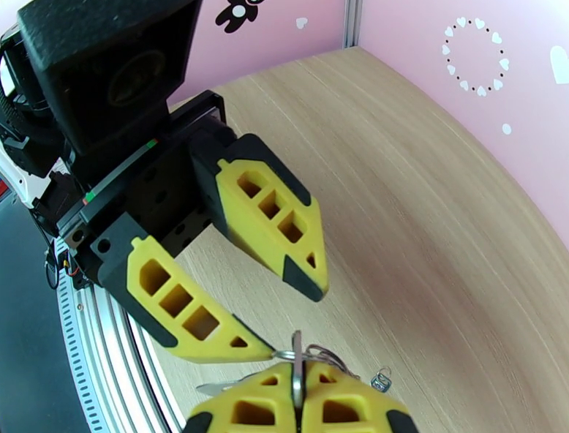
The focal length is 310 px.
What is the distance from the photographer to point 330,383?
0.074 meters

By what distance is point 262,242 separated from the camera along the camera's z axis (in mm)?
124

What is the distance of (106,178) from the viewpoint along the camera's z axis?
0.113m

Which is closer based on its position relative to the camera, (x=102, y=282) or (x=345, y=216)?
(x=102, y=282)

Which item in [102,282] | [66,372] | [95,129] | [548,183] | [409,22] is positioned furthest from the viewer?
[409,22]

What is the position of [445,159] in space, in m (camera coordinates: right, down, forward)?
(0.297, -0.107, 0.508)

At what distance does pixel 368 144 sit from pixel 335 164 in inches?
3.24

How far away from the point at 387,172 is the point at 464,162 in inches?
6.64

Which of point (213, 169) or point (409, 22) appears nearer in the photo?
point (213, 169)

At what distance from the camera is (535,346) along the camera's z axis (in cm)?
31.1

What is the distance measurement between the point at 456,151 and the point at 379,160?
17.3 cm

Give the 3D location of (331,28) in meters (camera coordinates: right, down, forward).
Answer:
(0.128, -0.531, 0.738)

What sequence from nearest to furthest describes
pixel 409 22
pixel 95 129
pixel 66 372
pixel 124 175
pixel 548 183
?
pixel 95 129
pixel 124 175
pixel 66 372
pixel 548 183
pixel 409 22

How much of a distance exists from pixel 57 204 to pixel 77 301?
0.160 metres

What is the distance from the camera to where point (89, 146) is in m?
0.071

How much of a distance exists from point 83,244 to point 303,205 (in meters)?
0.098

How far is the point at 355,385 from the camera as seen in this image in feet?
0.237

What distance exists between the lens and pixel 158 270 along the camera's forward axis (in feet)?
0.334

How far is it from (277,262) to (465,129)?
24.41 inches

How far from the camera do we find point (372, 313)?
373 mm

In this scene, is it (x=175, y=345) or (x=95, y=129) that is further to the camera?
(x=175, y=345)

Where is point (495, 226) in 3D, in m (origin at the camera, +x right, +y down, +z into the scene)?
(0.357, 0.015, 0.429)

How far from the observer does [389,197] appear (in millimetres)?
467
